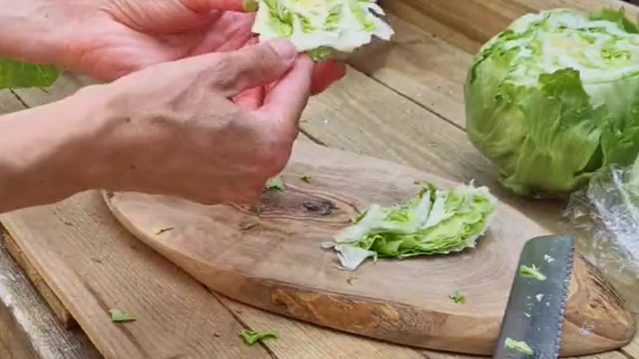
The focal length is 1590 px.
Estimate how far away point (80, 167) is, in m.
0.918
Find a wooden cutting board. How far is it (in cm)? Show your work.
Position in the image: (369, 291)
Edges: (109, 203), (630, 318)
Size in pixels = sqrt((630 - 109)^2 + (318 - 203)^2) = 534 px
Actual size: about 34.7 cm
Depth = focal length * actual size / size in pixels = 1590 * 34.7 / 534 = 103.3 cm
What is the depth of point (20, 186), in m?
0.909
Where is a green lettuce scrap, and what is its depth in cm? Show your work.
Position in the image: (417, 226)
Edges: (325, 248), (495, 204)
Size in pixels = sqrt((495 - 325)^2 + (248 - 204)^2) = 176 px
Actual size: about 11.7 cm
Depth = focal length * actual size / size in pixels = 1590 * 11.7 / 176 = 105.7 cm
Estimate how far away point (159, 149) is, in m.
0.929
